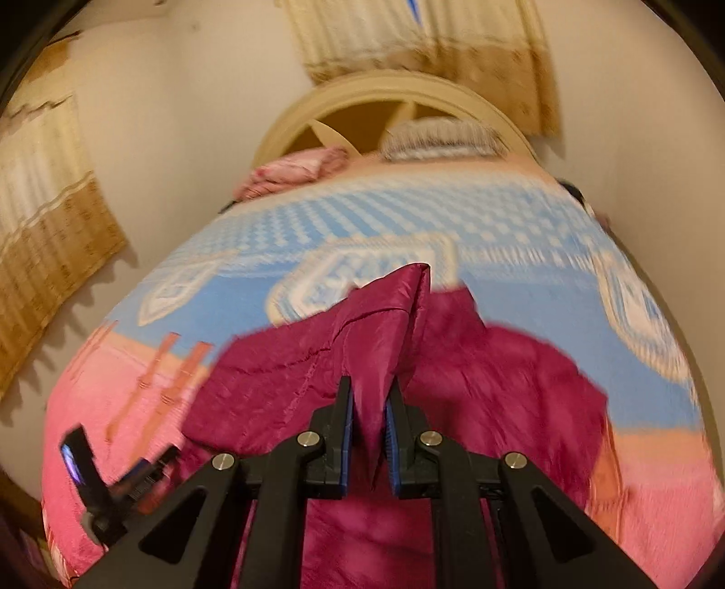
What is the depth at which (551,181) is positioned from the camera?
0.764 metres

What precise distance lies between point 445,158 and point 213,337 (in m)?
1.178

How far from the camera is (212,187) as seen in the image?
1.981m

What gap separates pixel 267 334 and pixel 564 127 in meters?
1.839

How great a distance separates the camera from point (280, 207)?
1007 millimetres

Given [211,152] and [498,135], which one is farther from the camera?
[211,152]

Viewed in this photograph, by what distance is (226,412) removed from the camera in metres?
0.286

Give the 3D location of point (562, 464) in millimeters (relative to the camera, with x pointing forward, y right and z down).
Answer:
(175, 174, 135)

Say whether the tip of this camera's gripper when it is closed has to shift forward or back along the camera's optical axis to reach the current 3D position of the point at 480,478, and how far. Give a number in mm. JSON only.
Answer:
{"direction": "back", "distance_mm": 67}

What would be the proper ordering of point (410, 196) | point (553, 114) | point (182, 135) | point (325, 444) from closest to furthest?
1. point (325, 444)
2. point (410, 196)
3. point (553, 114)
4. point (182, 135)

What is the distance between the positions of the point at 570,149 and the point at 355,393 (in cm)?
188.3

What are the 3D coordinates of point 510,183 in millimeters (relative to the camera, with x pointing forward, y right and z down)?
(737, 462, -418)

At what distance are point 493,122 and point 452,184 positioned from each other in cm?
81.6

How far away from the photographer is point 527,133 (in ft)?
3.667

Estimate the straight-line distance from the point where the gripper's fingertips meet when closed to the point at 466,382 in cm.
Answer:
18.4

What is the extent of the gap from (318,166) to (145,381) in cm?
119.2

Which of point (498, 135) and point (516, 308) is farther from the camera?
point (498, 135)

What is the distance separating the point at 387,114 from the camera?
4.274 ft

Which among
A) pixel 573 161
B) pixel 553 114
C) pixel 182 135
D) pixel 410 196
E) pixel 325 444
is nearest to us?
pixel 325 444

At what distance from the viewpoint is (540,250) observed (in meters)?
0.445

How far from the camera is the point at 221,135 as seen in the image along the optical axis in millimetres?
1640

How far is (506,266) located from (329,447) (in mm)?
452

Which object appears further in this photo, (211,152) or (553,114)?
(211,152)

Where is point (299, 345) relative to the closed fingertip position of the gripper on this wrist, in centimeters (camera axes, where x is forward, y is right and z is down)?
(16.8, -7.5, -0.2)

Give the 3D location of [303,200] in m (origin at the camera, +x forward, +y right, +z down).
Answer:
(1.005, -0.247, -0.441)

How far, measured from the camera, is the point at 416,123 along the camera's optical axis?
118.3 cm

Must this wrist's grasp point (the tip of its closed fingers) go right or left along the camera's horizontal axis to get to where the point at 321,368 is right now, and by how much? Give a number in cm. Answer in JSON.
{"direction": "left", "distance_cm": 4.5}
